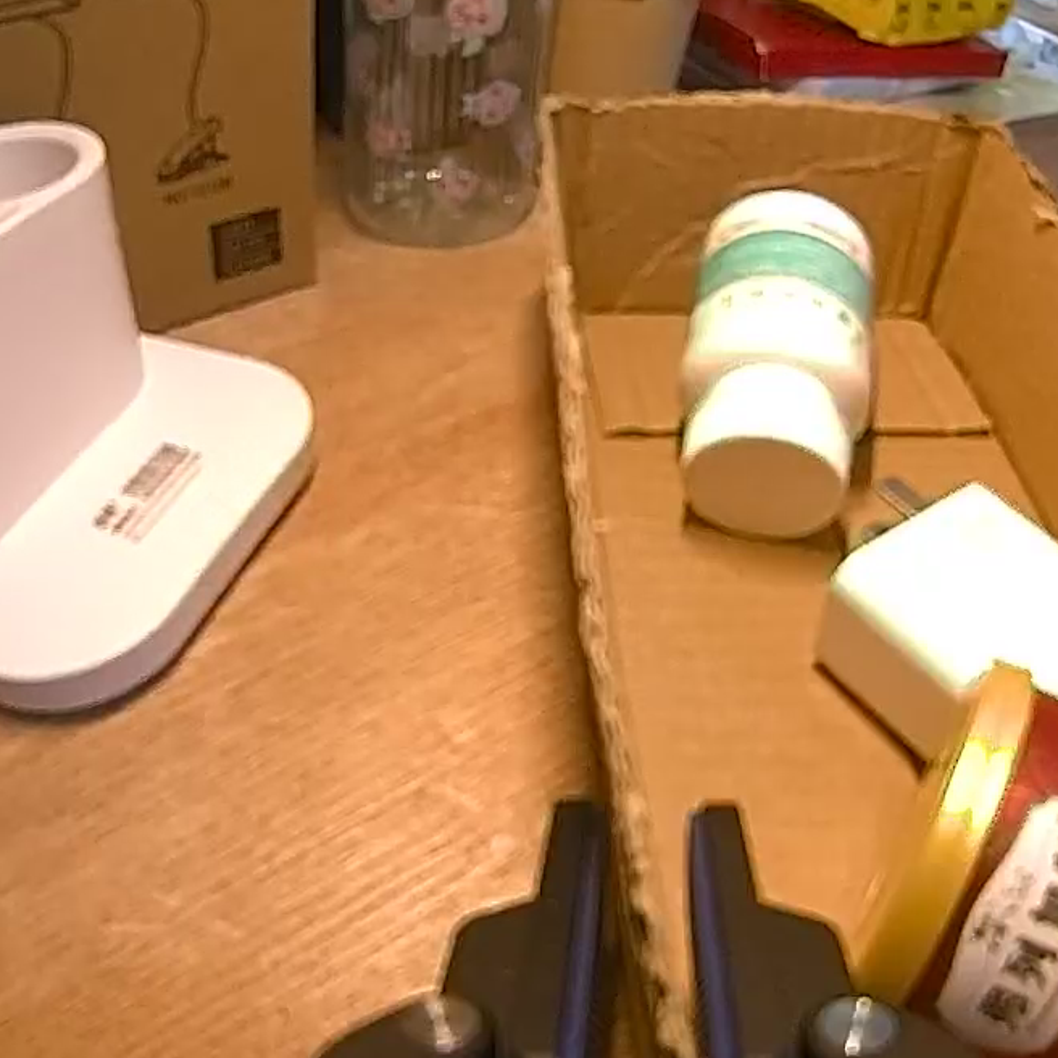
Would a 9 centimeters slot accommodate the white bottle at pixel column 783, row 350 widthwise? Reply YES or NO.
YES
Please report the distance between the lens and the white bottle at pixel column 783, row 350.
19.4 centimeters
